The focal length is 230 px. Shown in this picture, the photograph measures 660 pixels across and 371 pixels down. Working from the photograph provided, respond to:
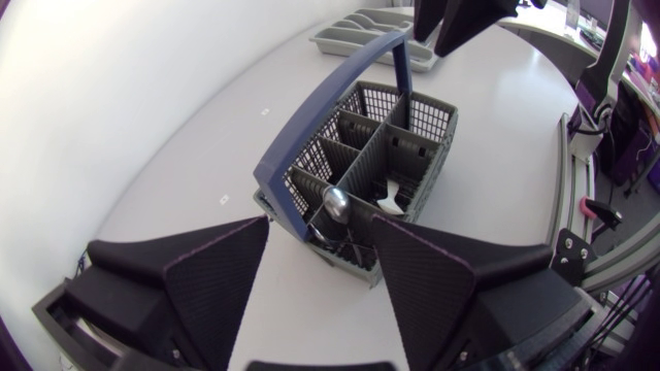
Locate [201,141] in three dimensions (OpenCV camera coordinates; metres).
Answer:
(-0.305, -0.068, 0.545)

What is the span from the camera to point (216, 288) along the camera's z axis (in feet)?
0.192

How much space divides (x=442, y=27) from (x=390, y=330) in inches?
12.57

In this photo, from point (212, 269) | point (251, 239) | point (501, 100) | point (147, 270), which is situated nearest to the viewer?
point (147, 270)

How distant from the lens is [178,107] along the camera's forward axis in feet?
1.984

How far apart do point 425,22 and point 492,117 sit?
0.986ft

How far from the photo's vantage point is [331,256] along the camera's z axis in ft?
0.618

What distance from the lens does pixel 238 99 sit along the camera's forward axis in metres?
0.610

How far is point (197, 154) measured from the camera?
0.519m

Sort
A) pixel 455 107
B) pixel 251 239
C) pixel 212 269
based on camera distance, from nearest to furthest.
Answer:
pixel 212 269 → pixel 251 239 → pixel 455 107

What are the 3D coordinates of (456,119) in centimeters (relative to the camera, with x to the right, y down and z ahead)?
(16.2, -5.9, 24.0)

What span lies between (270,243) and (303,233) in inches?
6.78

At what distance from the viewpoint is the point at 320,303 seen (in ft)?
0.880

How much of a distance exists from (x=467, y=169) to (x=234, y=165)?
43.2 cm

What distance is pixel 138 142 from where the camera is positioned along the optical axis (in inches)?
21.24

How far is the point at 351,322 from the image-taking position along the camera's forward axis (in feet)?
0.801

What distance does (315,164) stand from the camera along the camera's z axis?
30.4 cm

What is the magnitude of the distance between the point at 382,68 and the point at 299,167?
39.0 centimetres

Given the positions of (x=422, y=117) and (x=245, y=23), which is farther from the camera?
(x=245, y=23)

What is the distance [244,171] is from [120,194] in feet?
1.633

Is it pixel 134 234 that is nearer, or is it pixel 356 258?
pixel 356 258

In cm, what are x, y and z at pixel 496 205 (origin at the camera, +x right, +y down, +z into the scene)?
(25.9, 5.5, 27.0)

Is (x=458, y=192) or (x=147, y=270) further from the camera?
(x=458, y=192)
